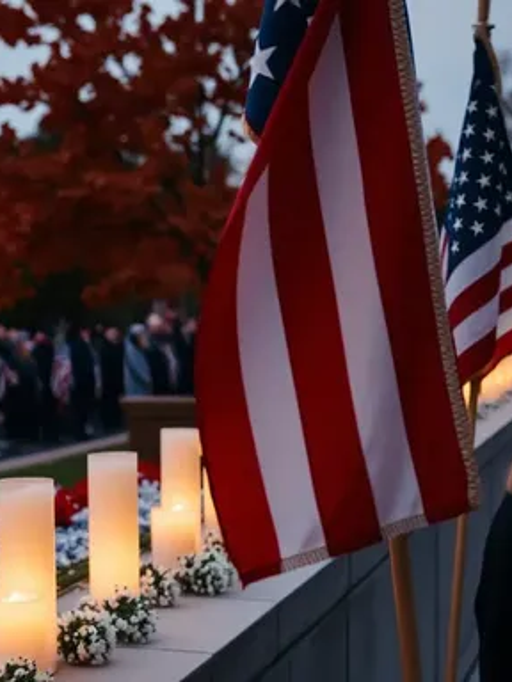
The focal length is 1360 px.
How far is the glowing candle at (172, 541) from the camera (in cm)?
617.6
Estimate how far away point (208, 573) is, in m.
5.688
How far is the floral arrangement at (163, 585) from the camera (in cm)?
546.5
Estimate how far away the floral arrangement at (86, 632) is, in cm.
452.0
